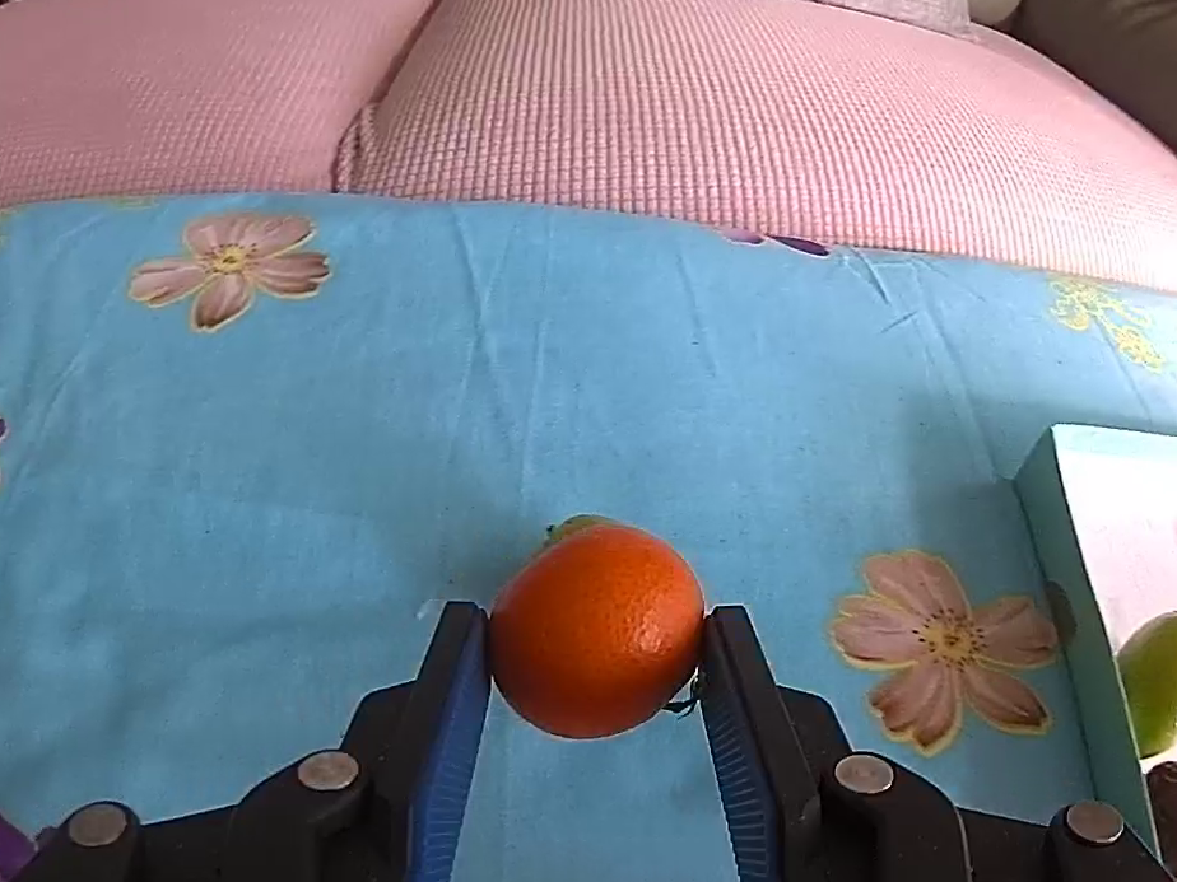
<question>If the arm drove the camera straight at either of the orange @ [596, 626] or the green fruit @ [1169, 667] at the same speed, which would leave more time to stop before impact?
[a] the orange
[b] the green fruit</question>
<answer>[b]</answer>
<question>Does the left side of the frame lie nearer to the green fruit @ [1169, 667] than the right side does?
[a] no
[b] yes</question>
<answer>[a]</answer>
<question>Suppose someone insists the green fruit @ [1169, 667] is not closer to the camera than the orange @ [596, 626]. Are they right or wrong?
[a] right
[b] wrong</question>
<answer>[a]</answer>
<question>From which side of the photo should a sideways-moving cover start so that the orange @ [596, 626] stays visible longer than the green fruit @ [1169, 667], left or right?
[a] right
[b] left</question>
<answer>[a]</answer>
